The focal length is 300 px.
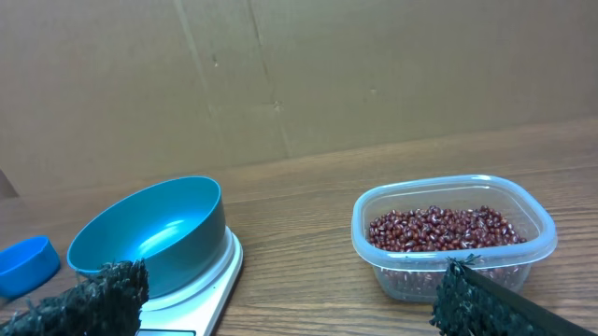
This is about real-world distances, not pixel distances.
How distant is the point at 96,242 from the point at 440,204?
392 mm

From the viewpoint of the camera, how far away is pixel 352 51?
0.55m

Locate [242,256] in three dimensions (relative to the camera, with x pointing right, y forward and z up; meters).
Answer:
(-0.068, 0.379, -0.112)

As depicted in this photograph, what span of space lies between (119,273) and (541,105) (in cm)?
67.0

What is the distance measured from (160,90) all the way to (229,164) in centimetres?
21.4

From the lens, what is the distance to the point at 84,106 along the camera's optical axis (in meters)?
0.69

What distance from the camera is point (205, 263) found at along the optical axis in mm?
319

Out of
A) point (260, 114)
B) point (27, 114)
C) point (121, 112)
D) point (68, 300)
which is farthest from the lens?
point (27, 114)

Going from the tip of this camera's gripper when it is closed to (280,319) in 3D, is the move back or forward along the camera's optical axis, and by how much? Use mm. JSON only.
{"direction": "forward", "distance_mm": 203}

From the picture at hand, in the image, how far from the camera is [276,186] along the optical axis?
1.811 feet

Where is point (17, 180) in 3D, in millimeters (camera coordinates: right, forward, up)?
(-767, 825, -39)

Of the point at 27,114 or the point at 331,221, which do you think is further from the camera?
the point at 27,114

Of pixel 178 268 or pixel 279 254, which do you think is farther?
pixel 279 254

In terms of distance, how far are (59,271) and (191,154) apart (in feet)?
1.06

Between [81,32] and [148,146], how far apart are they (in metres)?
0.26

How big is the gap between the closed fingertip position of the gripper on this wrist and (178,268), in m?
0.24

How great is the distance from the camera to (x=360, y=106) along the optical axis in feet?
1.92

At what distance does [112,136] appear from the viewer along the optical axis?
710 millimetres

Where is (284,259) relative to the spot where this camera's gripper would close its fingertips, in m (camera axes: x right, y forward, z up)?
(-0.015, 0.281, -0.080)

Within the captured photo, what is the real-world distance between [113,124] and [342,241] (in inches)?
23.82

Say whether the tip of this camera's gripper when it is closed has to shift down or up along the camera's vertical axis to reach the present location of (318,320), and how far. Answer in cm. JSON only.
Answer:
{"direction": "down", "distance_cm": 11.2}

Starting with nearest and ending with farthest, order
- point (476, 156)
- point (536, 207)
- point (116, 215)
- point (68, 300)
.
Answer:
point (68, 300) < point (536, 207) < point (116, 215) < point (476, 156)

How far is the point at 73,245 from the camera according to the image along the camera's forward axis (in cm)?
31.8

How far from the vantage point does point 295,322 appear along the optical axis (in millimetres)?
292

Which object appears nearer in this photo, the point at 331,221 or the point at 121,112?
the point at 331,221

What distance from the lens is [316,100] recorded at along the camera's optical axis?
0.59 meters

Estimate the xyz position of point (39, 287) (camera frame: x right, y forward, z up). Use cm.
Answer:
(-37.6, 44.0, -17.7)
